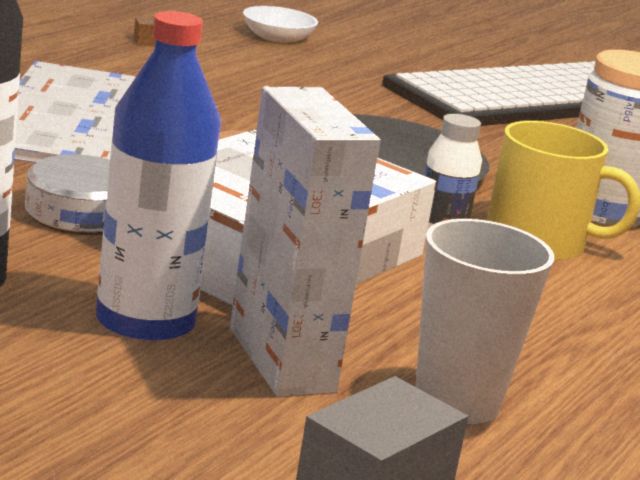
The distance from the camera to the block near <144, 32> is 155.9 cm.
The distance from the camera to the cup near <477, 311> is 88.0 cm.
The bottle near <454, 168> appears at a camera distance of 115.8 cm.
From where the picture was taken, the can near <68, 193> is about 108.2 cm away.
